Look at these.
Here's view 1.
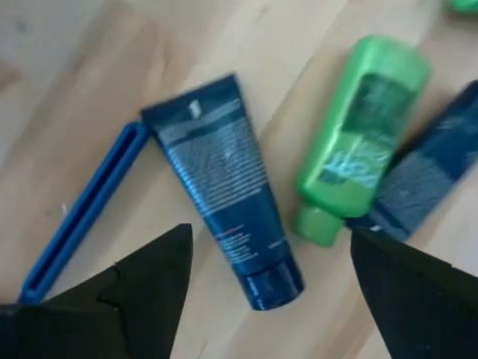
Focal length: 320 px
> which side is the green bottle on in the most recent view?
right
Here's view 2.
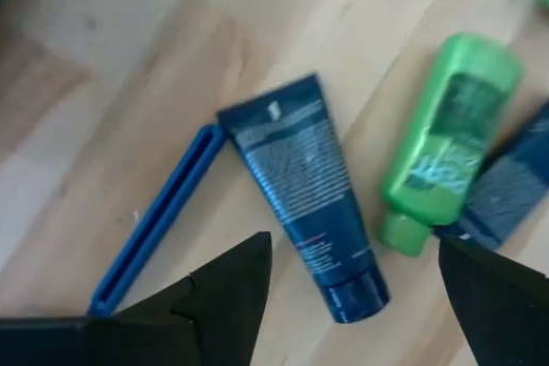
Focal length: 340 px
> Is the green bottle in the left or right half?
right
